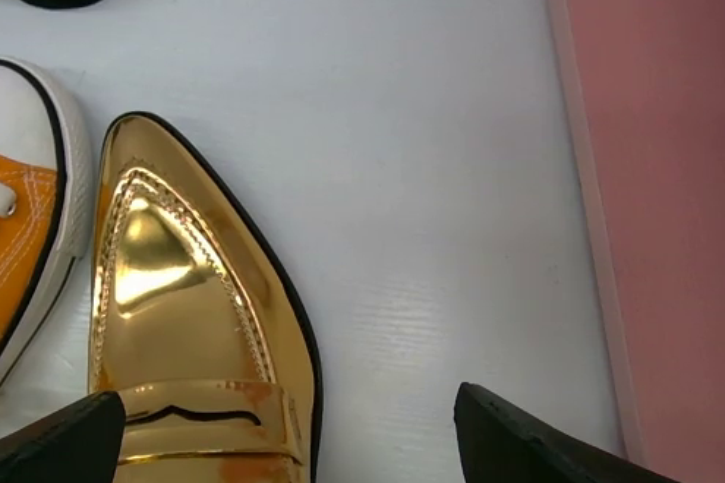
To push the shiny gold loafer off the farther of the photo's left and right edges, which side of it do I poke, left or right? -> Left
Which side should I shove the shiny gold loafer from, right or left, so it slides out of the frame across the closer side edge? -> Right
